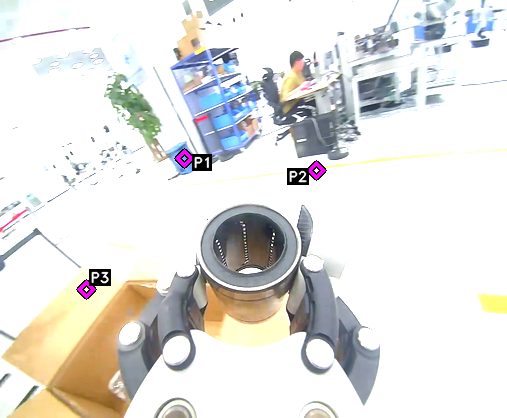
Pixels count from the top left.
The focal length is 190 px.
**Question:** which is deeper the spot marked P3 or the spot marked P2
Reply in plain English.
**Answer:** From the camera's viewpoint, the farther of the spot marked P3 and the spot marked P2 is the spot marked P2.

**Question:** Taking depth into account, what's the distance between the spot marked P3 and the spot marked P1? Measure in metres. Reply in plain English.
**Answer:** The spot marked P1 lies at a distance from the spot marked P3 of about 3.65 meters.

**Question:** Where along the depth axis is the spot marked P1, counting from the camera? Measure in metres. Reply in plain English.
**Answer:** The spot marked P1 lies at roughly 3.73 meters from the camera.

